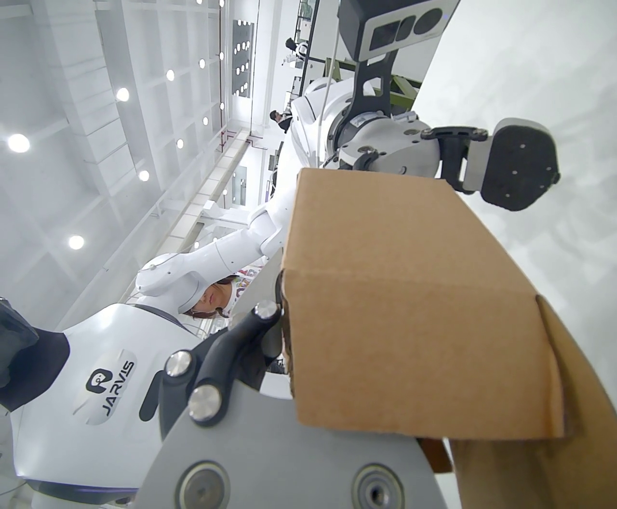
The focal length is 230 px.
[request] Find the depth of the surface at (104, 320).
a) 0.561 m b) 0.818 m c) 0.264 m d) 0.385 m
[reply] d)
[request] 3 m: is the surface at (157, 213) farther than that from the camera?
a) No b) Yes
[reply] b)
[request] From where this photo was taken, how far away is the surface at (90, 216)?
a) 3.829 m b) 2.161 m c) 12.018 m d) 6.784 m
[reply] a)
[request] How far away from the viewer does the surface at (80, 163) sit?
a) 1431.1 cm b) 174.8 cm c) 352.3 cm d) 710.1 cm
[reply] c)
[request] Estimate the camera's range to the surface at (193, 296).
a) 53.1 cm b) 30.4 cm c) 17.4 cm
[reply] a)
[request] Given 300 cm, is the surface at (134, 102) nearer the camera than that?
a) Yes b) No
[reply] b)
